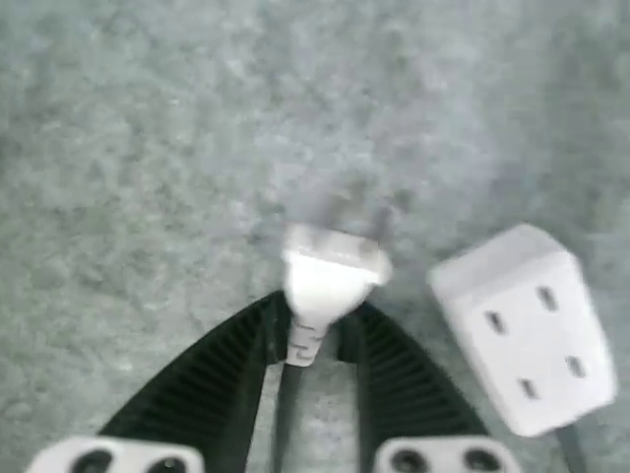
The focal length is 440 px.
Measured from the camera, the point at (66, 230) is 11.0 cm away.
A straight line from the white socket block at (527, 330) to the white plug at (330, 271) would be 4.6 cm long.
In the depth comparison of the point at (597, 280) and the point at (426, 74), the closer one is the point at (426, 74).
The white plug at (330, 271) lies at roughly 10.3 cm from the camera.
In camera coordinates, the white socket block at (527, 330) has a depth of 10.1 cm.
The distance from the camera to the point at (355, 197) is 10.8 cm.
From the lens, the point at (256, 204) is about 10.8 cm away.
